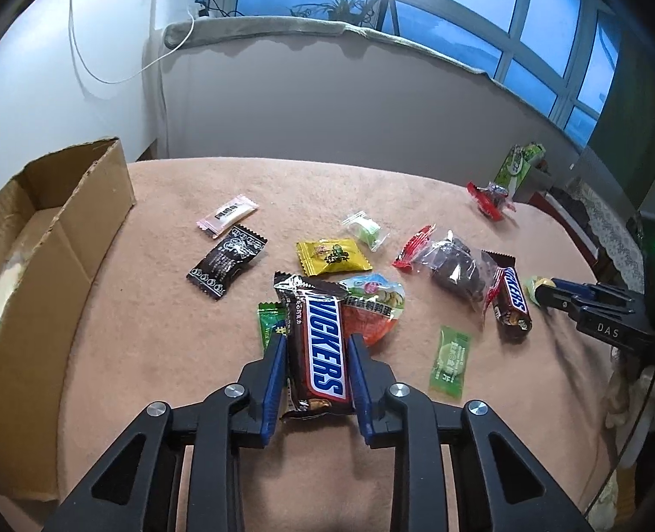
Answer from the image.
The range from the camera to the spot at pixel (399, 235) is 21.1cm.
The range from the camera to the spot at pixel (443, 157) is 71.7cm.
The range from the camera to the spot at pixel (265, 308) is 14.2cm.
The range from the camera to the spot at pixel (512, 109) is 56.9cm.
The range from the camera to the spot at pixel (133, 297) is 13.0cm.
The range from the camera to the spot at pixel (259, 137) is 61.6cm.
